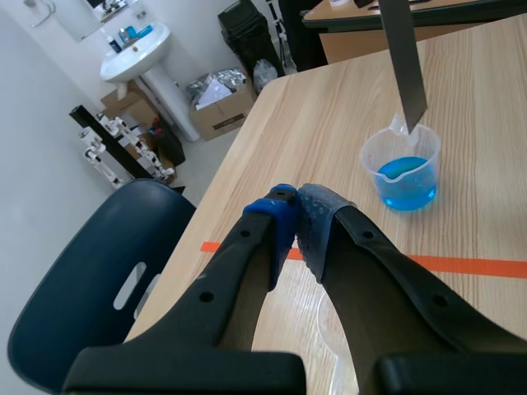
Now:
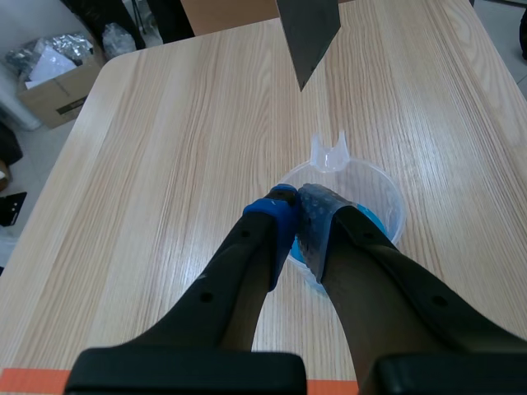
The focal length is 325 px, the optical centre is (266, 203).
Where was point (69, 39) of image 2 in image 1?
[229, 73]
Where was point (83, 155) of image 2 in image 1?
[250, 139]
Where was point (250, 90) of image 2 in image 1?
[364, 98]
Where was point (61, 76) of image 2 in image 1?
[220, 101]
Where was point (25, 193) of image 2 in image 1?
[184, 187]
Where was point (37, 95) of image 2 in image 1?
[202, 115]
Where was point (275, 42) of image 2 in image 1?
[387, 65]
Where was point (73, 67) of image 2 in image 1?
[229, 94]
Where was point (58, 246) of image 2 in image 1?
[233, 187]
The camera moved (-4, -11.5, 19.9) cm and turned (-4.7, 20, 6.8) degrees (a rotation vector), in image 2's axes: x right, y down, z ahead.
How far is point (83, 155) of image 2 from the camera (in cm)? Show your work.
Match in image 1: (250, 139)
Lens distortion: small
With the camera's turn undone = (250, 139) rotated by (4.7, -20, -6.8) degrees = (117, 113)
Shift in y = 113 - 155 = -42 px
Pixels from centre = 113 - 203 = -90 px
Depth = (focal length * move down - pixels from centre * move ahead) / shift = (325 * (-11.5) - (-90) * 19.9) / (-42) = (-3737.5 - (-1791)) / (-42) = -1946.5 / (-42) = 46.3 cm
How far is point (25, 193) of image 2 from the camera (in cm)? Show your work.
Match in image 1: (184, 187)
Lens distortion: small
With the camera's turn undone = (184, 187) rotated by (4.7, -20, -6.8) degrees = (41, 174)
Shift in y = 174 - 193 = -19 px
Pixels from centre = 174 - 203 = -29 px
Depth = (focal length * move down - pixels from centre * move ahead) / shift = (325 * (-11.5) - (-29) * 19.9) / (-19) = (-3737.5 - (-577.1)) / (-19) = -3160.4 / (-19) = 166.3 cm
